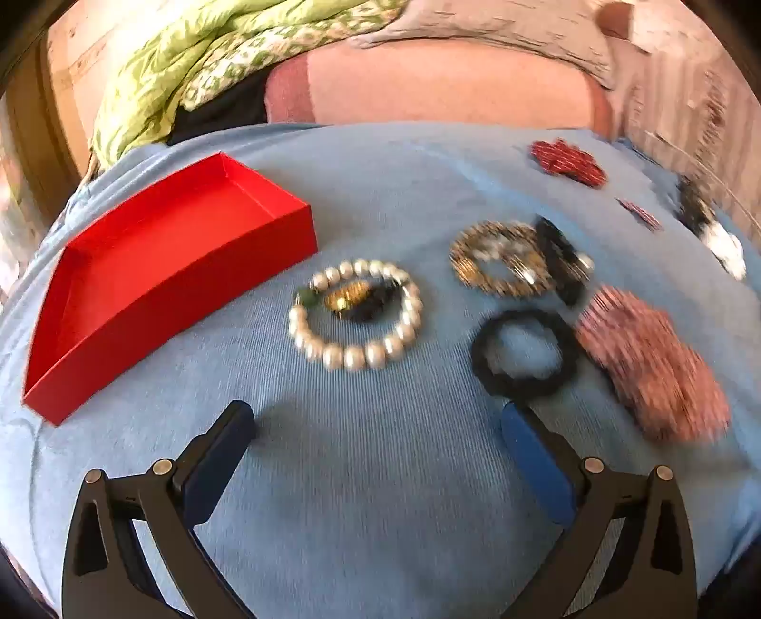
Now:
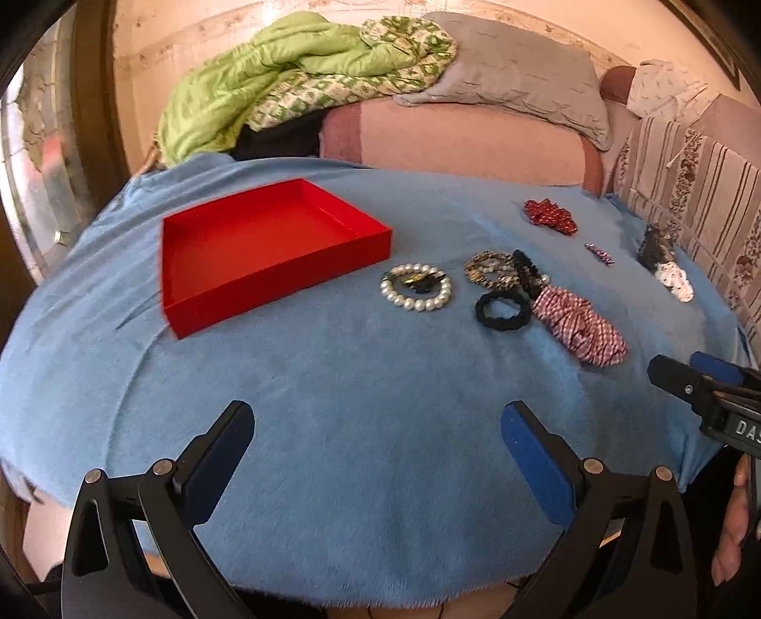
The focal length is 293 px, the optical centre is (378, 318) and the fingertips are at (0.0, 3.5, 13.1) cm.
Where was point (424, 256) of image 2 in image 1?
[375, 244]
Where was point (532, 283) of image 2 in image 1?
[568, 277]
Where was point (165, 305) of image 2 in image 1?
[30, 389]
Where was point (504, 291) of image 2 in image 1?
[525, 301]
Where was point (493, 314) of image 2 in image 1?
[509, 363]
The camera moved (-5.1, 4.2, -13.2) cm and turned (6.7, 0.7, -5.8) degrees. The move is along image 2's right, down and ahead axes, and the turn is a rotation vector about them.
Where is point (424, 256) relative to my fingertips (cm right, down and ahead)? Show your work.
Same point in image 1: (375, 244)
Lens distortion: small
Corrected for the turn = (375, 244) rotated by (-6.7, -0.7, 5.8) degrees = (377, 279)
Shift in x = 377 − 424 = -47 px
Pixels from centre = 377 − 378 = -1 px
Depth = (focal length × move right − pixels from centre × move ahead) ÷ shift = (293 × (-5.1) − (-1) × (-13.2)) ÷ (-47) = (-1494.3 − 13.2) ÷ (-47) = -1507.5 ÷ (-47) = 32.1 cm
Right of the camera ≈ 5.1 cm
Down from the camera ≈ -6.9 cm
Offset = (right, down, depth) − fingertips = (5.1, -6.9, 32.1) − (0.0, 3.5, 13.1) = (5.1, -10.4, 19.0) cm
If I closed now, would that point be between the fingertips? no
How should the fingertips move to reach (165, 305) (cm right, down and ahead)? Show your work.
Same point in image 1: (30, 389)
Lens distortion: too large to triangulate
Estimated depth ≈ 20.3 cm
Right of the camera ≈ -18.3 cm
Down from the camera ≈ -1.1 cm
Offset = (right, down, depth) − fingertips = (-18.3, -1.1, 20.3) − (0.0, 3.5, 13.1) = (-18.3, -4.6, 7.2) cm
If I closed now, would that point be between the fingertips? no
